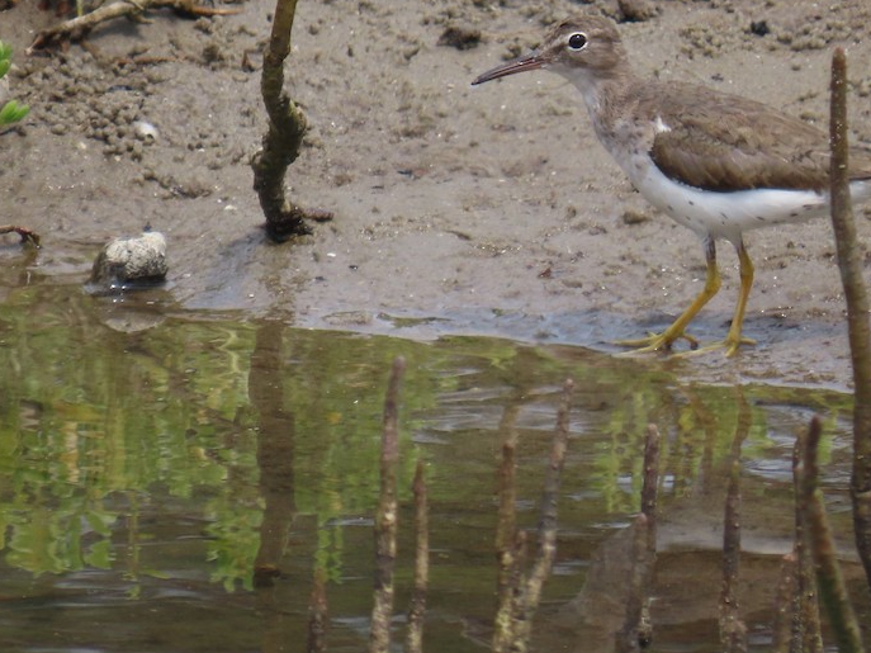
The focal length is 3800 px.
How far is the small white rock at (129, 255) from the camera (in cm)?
1412.5
